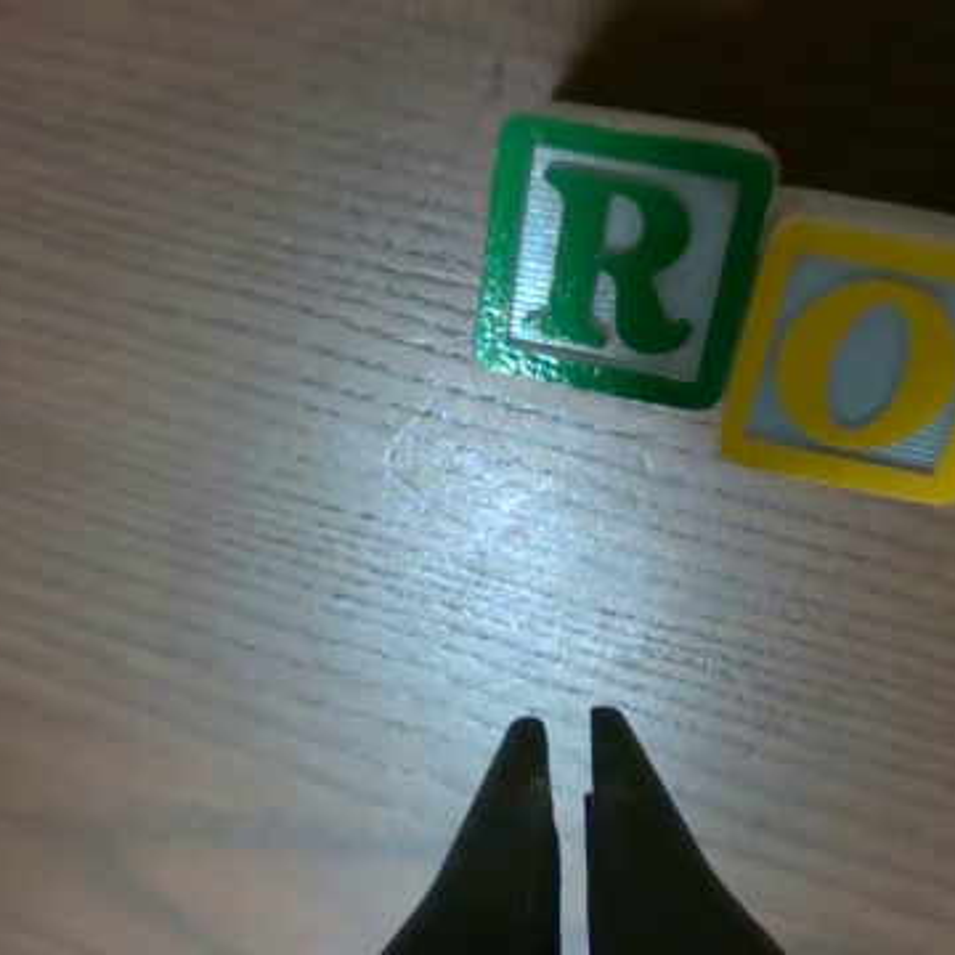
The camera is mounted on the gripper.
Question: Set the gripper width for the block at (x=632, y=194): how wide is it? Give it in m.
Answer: approx. 0.029 metres

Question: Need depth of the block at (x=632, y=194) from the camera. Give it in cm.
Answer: approx. 9.2 centimetres

